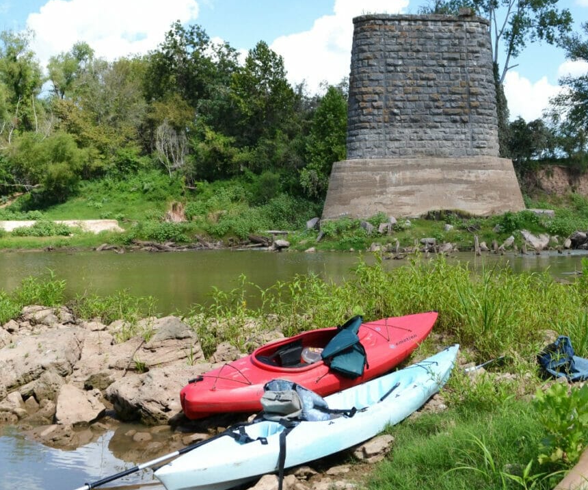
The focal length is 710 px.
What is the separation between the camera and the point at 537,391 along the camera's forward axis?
3827mm

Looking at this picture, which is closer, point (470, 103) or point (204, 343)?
point (204, 343)

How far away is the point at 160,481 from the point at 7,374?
277 centimetres

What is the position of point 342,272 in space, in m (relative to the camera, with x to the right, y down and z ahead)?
(0.93, 0.54, 13.69)

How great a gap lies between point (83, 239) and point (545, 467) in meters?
20.2

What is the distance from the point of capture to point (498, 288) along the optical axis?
7.21m

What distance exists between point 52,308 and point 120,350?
2728 millimetres

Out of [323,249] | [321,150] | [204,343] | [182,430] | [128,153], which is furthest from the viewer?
[128,153]

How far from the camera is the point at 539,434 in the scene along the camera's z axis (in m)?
4.12

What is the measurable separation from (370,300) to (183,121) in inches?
968

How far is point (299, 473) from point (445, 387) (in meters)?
1.75

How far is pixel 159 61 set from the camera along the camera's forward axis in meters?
32.7

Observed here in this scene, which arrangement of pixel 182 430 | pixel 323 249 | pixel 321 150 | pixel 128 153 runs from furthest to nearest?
pixel 128 153
pixel 321 150
pixel 323 249
pixel 182 430

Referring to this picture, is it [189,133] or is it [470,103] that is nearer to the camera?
[470,103]

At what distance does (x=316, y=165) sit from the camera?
24856 millimetres

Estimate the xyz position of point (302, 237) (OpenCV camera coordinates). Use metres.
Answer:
(0.24, -0.22, 19.73)

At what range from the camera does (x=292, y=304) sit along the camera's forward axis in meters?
8.23

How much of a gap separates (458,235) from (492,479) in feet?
47.8

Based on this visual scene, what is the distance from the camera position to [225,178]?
28.7 meters

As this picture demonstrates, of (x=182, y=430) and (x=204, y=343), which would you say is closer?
(x=182, y=430)

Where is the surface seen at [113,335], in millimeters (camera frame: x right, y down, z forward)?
(-2085, 1045, 8106)

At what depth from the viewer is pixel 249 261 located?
16827 mm

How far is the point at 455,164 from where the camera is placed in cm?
1952
